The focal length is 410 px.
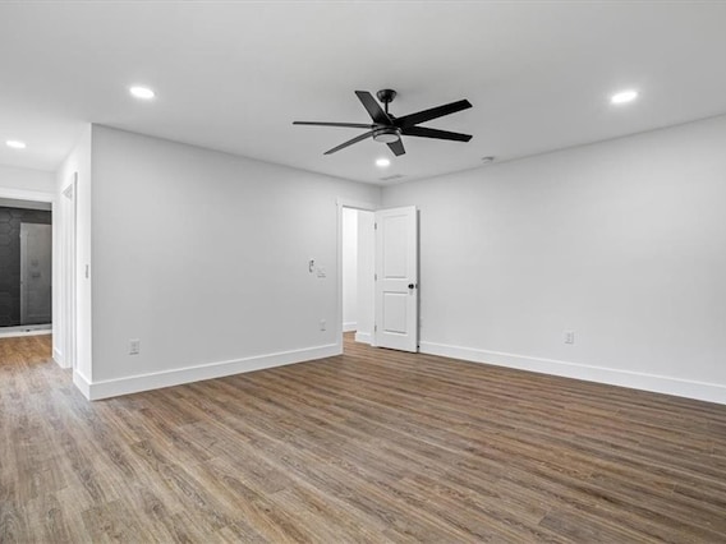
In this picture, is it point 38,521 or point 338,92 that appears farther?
point 338,92

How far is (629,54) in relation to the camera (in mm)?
2765

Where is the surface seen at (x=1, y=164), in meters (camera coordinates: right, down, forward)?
(-4.73, -1.41, 5.18)

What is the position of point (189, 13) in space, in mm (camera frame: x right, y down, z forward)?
(-953, -1421, 2218)

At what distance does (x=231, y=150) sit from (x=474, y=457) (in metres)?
4.01

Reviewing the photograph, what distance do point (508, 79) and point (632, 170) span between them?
220 centimetres

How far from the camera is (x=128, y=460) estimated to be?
8.49 ft

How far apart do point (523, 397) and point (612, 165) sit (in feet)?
8.75

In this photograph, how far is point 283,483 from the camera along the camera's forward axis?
2344 millimetres

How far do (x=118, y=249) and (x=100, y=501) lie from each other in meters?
2.57

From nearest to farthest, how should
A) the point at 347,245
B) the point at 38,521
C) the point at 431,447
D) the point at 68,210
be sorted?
the point at 38,521, the point at 431,447, the point at 68,210, the point at 347,245

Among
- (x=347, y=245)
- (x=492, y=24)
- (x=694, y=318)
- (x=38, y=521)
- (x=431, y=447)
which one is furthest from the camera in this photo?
(x=347, y=245)

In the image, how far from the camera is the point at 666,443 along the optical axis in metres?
3.00

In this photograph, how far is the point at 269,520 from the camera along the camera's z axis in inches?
78.4

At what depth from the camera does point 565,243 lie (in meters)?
4.90

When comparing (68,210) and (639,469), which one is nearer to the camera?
(639,469)

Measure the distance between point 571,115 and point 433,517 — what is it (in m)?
3.54

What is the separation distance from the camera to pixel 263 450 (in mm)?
2771

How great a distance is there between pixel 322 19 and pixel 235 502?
2678mm

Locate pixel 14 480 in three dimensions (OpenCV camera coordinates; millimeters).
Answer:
(-2033, 1218, 2313)

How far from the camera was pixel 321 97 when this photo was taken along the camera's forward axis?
3334 mm

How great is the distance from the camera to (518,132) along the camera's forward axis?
425cm

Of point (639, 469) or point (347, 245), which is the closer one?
point (639, 469)
